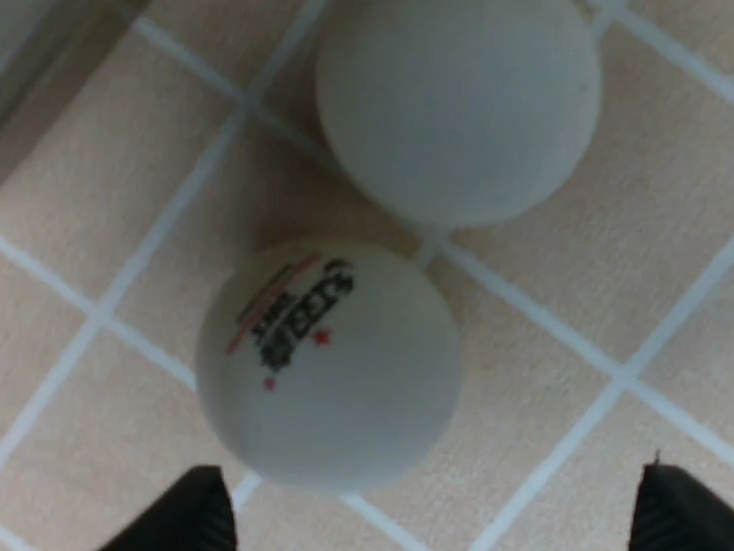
1. Please work out how wide the printed ball is. (in mm) Tell me briefly.
40 millimeters
